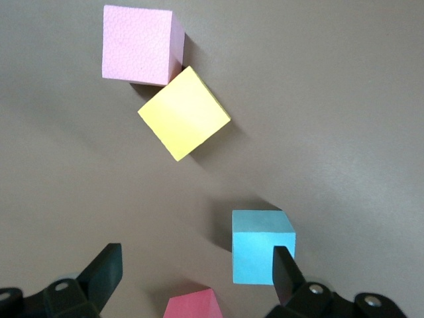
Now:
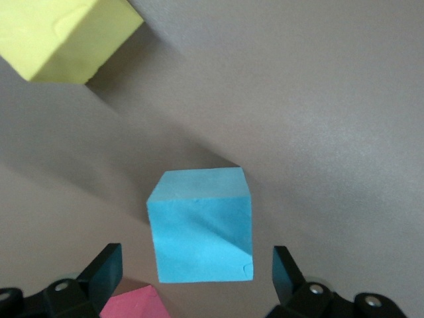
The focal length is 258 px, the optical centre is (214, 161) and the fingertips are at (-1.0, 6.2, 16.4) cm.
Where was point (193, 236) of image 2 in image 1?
[258, 255]
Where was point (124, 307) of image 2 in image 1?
[194, 303]
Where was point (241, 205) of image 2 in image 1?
[289, 237]
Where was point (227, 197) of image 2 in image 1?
[281, 232]
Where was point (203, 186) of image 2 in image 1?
[264, 224]
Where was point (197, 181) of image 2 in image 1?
[258, 220]
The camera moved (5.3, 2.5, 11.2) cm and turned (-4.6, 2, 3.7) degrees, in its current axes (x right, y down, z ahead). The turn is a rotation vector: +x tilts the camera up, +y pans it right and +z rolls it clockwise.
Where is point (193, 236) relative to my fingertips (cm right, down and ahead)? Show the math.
Match in image 1: (258, 255)
Lens distortion: small
With the camera's turn undone = (258, 255) rotated by (4.6, -2, -3.7) degrees = (253, 229)
Disparity in x = 253 - 193 = 60 px
Pixels from centre = 253 - 214 = 39 px
Depth = (focal length * move right - pixels from centre * move ahead) / disparity = (258 * 5.3 - 39 * 11.2) / 60 = (1367.4 - 436.8) / 60 = 930.6 / 60 = 15.5 cm
Right of the camera = (x - centre x) * depth / focal length = (193 - 214) * 15.5 / 258 = -1.3 cm
Down from the camera = (y - centre y) * depth / focal length = (236 - 161) * 15.5 / 258 = 4.5 cm
From the fingertips = (right, down, depth) - fingertips = (-1.3, 4.5, 15.5) - (-1.0, 6.2, 16.4) = (-0.3, -1.7, -0.9) cm
If I closed now, would that point be between the fingertips? maybe
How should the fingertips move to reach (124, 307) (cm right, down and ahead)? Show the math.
Match in image 1: (194, 303)
Lens distortion: small
With the camera's turn undone = (194, 303) rotated by (4.6, -2, -3.7) degrees = (194, 279)
Disparity in x = 194 - 124 = 70 px
Pixels from centre = 194 - 214 = -20 px
Depth = (focal length * move right - pixels from centre * move ahead) / disparity = (258 * 5.3 - (-20) * 11.2) / 70 = (1367.4 - (-224)) / 70 = 1591.4 / 70 = 22.7 cm
Right of the camera: about -8.0 cm
Down from the camera: about 13.0 cm
From the fingertips = (right, down, depth) - fingertips = (-8.0, 13.0, 22.7) - (-1.0, 6.2, 16.4) = (-7.0, 6.8, 6.3) cm
If I closed now, would that point be between the fingertips? no
